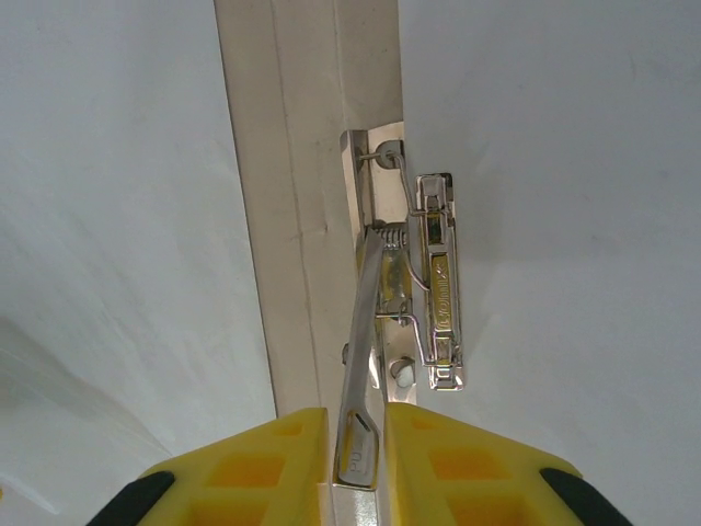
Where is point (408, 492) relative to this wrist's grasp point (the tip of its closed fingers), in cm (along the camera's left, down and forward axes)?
(-0.7, -0.1, -3.0)

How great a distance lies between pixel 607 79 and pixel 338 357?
0.384 ft

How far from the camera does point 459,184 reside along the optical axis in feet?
0.420

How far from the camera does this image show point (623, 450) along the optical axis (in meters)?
0.138

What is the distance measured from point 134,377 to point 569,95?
186mm

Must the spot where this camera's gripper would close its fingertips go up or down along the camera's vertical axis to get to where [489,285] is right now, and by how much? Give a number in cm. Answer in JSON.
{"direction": "up", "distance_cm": 2.9}

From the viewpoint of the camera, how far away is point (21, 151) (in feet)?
0.524

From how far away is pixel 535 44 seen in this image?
0.377 feet

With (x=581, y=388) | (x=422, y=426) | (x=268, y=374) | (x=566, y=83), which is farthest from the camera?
(x=268, y=374)

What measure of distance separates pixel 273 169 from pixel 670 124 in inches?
4.51

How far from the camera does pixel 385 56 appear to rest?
124 mm

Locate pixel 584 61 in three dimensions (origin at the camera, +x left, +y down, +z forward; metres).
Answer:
(-0.062, -0.054, 0.114)

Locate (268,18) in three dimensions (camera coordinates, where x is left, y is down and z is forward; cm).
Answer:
(2.5, -7.4, 12.8)

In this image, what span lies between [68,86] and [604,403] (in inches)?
8.29

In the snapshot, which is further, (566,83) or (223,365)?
(223,365)

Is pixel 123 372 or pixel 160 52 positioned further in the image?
pixel 123 372

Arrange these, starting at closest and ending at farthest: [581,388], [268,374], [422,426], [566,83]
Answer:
[422,426] < [566,83] < [581,388] < [268,374]

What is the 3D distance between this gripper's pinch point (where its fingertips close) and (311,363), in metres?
0.063

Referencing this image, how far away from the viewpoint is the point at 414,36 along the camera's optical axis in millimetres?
121

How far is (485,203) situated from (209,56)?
98 mm

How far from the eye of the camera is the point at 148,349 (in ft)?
0.557

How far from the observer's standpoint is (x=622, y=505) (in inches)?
5.63

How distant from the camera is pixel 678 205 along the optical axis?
11.8 cm

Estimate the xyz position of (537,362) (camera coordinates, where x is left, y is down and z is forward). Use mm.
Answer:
(-60, 32, 137)

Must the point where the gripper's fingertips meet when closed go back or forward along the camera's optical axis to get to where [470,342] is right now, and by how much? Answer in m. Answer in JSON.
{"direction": "forward", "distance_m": 0.046}

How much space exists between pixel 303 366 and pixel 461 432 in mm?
89
